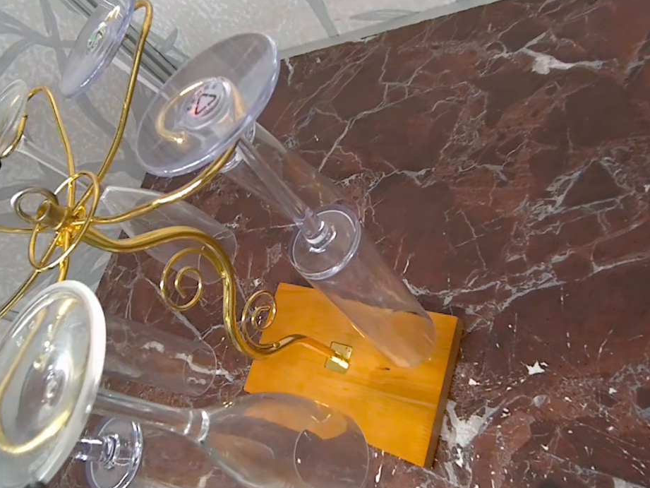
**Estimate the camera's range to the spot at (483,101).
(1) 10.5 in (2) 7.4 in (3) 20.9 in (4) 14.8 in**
3

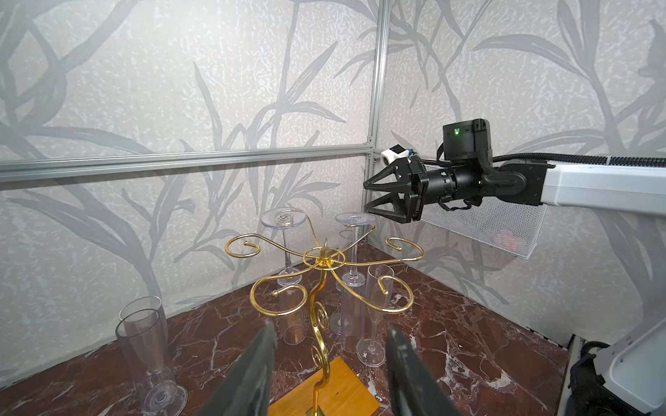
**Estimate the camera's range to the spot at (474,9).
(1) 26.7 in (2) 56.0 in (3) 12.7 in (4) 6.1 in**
1

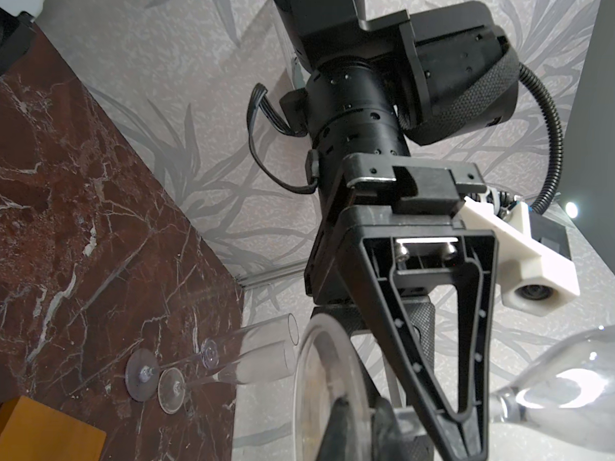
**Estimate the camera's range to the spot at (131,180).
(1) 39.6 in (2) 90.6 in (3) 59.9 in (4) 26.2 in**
4

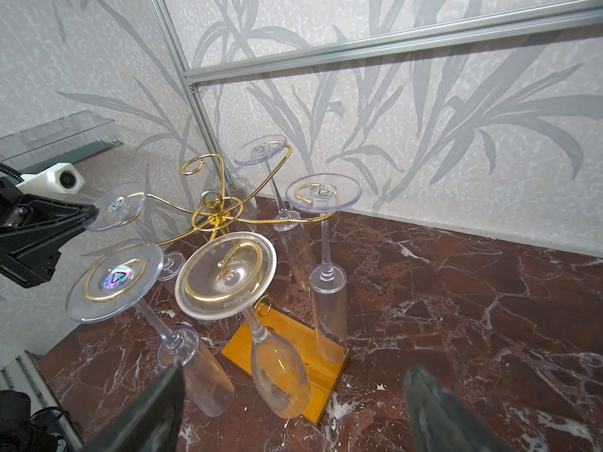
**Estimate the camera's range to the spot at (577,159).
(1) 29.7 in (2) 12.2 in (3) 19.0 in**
3

